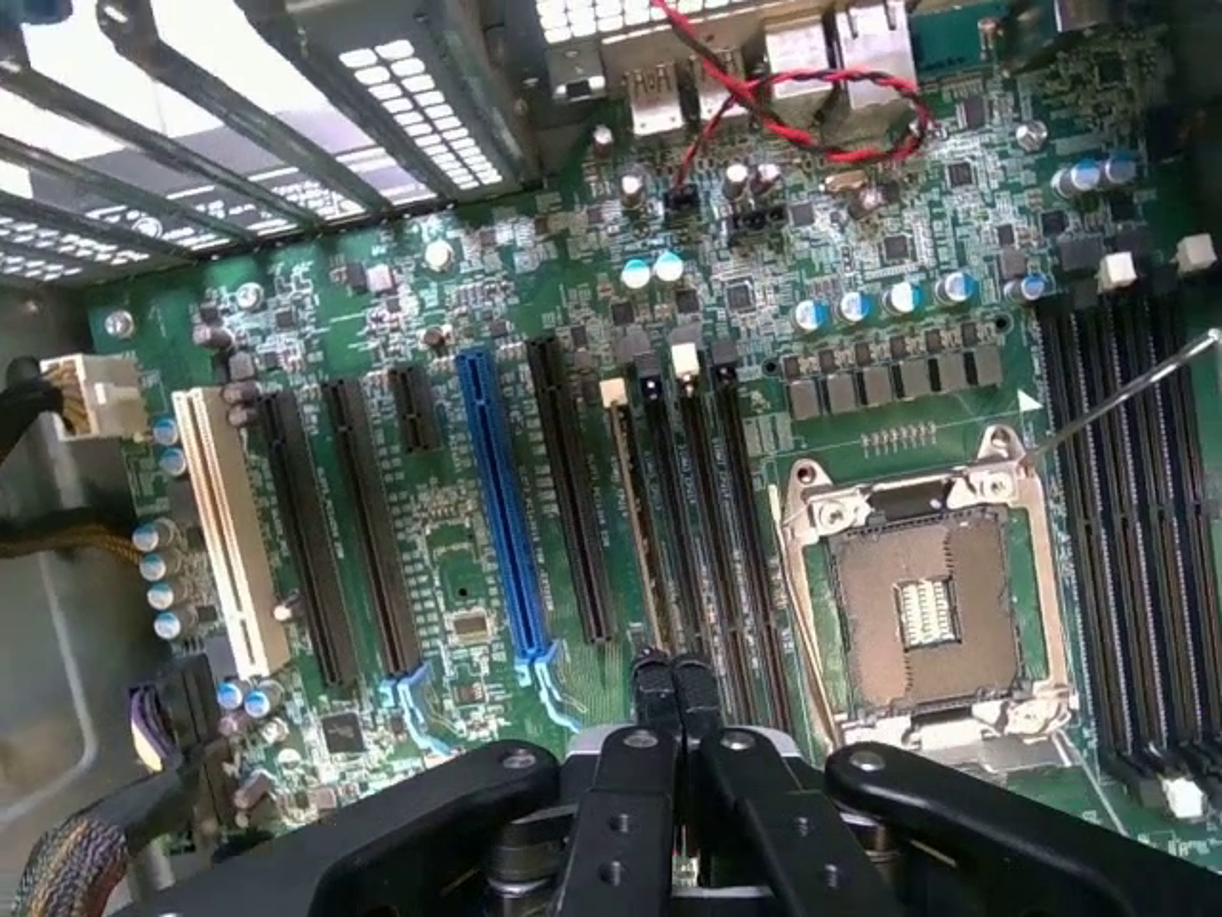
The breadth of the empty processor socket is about 4.9 cm.
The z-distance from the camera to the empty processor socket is 22.1 cm.
